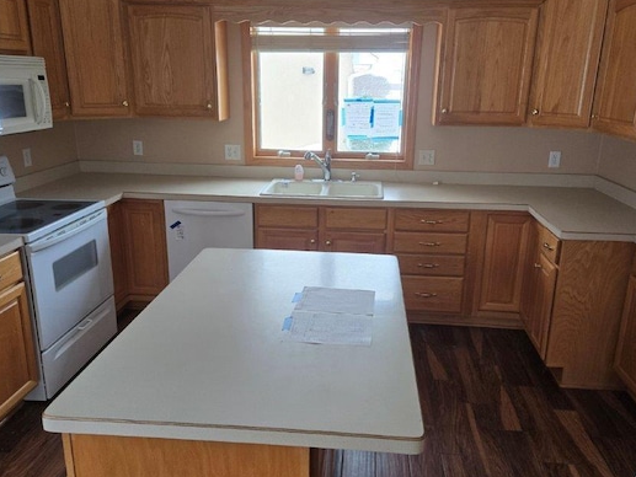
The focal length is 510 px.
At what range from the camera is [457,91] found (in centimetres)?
321

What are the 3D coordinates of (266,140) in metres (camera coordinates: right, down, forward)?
(-0.38, -0.72, 3.78)

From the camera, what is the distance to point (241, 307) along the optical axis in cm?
161

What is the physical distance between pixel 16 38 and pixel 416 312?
2.82m

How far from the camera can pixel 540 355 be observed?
2.86m

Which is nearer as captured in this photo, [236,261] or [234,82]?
[236,261]

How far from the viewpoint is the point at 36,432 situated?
243 centimetres

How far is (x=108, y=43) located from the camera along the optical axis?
3.21 meters

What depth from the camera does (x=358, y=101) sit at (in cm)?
361

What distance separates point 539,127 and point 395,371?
2.45 meters

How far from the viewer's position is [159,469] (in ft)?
3.82

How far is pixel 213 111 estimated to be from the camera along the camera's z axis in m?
3.40

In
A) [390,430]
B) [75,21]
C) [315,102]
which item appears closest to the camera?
[390,430]

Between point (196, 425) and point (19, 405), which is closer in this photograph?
point (196, 425)

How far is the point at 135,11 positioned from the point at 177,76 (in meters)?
0.46

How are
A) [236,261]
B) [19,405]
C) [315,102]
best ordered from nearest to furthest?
1. [236,261]
2. [19,405]
3. [315,102]

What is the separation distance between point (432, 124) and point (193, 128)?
171cm

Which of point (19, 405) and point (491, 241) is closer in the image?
point (19, 405)

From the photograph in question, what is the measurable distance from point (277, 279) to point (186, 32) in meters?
2.16

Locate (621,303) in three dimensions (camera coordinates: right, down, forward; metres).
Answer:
(1.55, 0.33, 2.59)

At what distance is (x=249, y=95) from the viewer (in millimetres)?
3620

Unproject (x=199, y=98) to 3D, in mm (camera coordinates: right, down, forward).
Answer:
(-774, -918, 3369)

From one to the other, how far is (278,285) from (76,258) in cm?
153
